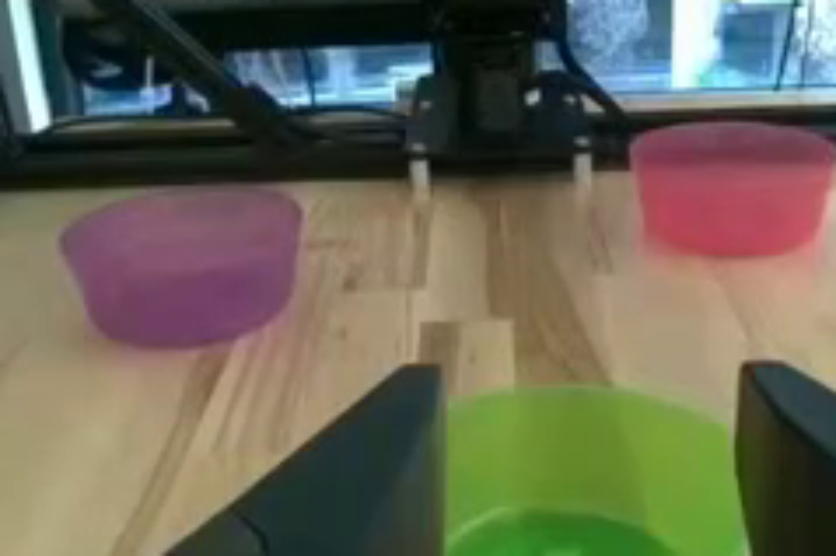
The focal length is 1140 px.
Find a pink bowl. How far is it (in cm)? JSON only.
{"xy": [736, 176], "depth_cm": 62.2}
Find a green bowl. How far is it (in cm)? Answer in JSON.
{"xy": [596, 543], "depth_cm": 38.5}
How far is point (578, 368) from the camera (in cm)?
50.6
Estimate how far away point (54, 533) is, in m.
0.403
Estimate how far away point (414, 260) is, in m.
0.629
